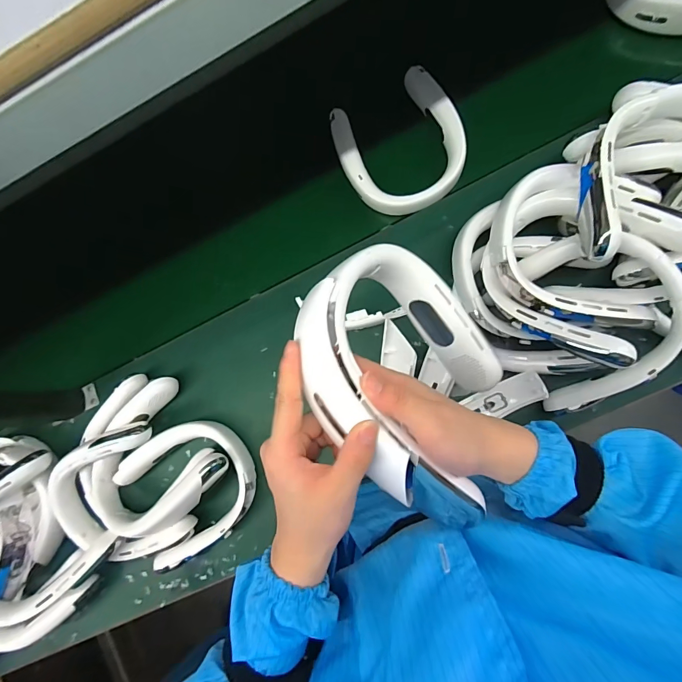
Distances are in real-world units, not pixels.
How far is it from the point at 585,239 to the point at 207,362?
0.569m

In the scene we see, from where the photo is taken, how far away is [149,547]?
585 millimetres

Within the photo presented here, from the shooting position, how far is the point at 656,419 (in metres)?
1.462

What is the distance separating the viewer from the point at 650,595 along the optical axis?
20.7cm

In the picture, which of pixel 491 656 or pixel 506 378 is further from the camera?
pixel 506 378

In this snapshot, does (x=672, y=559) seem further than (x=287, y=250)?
No

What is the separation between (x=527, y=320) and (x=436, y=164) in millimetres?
291

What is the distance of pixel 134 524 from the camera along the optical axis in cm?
56.0

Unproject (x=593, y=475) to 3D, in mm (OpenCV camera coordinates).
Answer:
(175, 94, 268)

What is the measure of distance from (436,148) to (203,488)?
0.618 meters

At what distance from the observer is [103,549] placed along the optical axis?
566mm

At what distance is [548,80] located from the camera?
2.215 ft

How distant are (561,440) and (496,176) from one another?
1.489ft

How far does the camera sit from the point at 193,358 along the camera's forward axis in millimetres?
661

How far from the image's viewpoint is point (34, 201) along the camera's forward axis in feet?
2.339

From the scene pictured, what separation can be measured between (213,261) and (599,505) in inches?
25.90

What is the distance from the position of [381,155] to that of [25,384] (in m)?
0.817

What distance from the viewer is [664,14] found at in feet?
1.833

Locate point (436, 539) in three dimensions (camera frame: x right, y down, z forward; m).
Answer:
(0.073, 0.152, 0.296)

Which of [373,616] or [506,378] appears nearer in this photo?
[373,616]

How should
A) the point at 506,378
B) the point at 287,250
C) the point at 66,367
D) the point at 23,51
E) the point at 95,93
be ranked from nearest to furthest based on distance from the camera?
the point at 23,51, the point at 95,93, the point at 506,378, the point at 287,250, the point at 66,367

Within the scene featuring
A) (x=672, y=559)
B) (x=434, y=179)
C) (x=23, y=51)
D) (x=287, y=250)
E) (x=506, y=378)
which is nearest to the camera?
(x=23, y=51)

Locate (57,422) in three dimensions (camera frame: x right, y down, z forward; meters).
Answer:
(-0.513, 0.149, 0.700)
